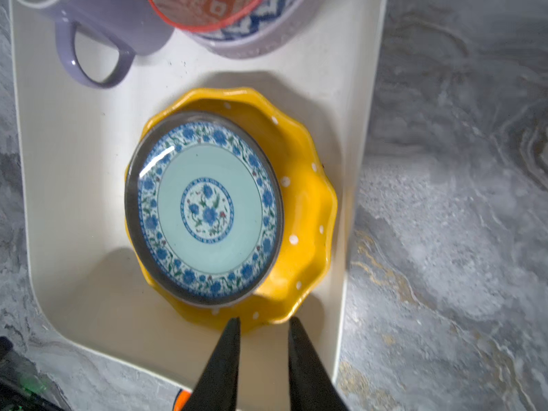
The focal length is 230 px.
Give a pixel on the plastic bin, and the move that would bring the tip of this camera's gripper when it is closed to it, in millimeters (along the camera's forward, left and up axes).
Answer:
[63, 177], offset (108, 189, 72)

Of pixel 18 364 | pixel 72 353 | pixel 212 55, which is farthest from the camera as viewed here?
pixel 18 364

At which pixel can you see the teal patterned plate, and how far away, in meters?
[208,210], 0.202 meters

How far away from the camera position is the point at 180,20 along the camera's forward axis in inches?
4.90

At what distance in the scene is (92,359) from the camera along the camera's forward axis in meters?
0.300

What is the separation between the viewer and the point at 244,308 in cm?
21.3

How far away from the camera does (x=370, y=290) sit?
199mm

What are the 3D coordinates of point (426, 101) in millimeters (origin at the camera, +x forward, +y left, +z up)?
(170, -110, 70)

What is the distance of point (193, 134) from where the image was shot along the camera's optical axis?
18.9cm

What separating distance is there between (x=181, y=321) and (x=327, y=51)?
255 mm

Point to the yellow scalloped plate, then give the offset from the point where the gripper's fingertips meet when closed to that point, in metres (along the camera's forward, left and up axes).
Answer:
(305,213), offset (0.093, -0.031, 0.043)

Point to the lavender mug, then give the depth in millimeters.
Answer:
[124, 32], 175 millimeters

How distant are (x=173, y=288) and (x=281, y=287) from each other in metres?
0.100

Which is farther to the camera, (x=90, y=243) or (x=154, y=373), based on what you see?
(x=90, y=243)

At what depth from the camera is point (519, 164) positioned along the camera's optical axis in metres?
0.163

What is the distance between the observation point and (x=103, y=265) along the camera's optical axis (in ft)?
0.814

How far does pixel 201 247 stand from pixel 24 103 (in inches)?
6.82

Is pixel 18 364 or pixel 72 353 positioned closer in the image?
pixel 72 353

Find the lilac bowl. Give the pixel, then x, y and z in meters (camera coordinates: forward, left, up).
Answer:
(248, 46), at (0.135, 0.016, 0.090)

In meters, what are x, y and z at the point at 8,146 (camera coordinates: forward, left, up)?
(0.288, 0.357, 0.075)

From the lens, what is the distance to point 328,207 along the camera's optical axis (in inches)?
6.85

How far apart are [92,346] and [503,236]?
12.65 inches
